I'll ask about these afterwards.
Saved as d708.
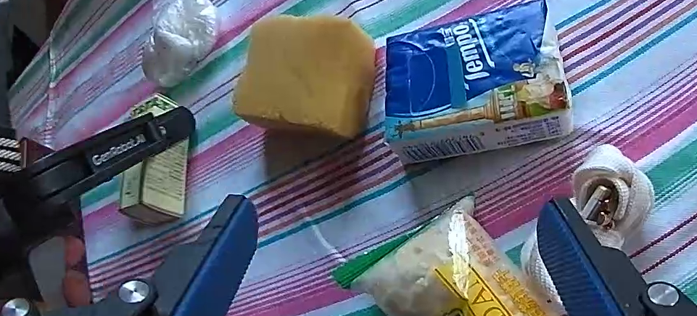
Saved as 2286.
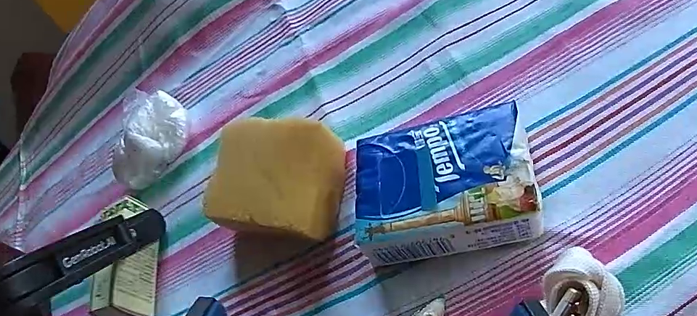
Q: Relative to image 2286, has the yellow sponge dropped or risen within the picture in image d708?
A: risen
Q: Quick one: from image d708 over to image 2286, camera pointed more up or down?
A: up
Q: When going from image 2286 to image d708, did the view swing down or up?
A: down
